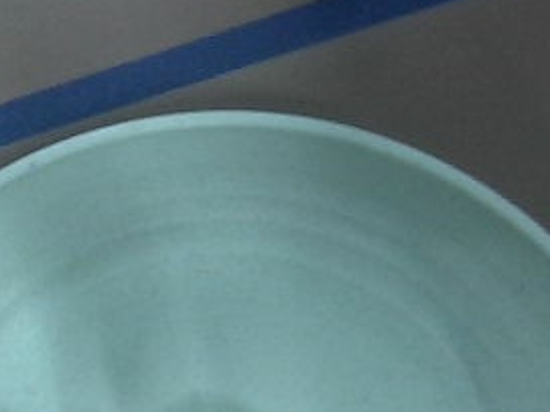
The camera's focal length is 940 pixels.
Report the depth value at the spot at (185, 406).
0.219 m
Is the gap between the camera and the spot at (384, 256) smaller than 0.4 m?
yes
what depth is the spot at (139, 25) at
0.225 m
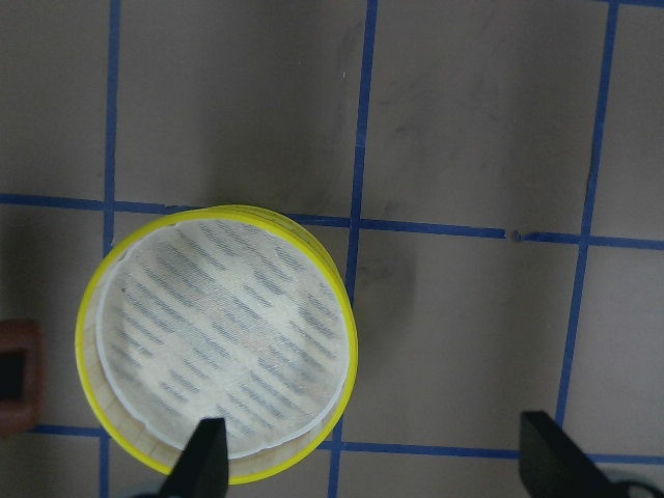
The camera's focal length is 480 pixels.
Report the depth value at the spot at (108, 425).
0.372 m
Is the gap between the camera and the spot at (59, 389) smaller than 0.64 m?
yes
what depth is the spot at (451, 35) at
0.465 m
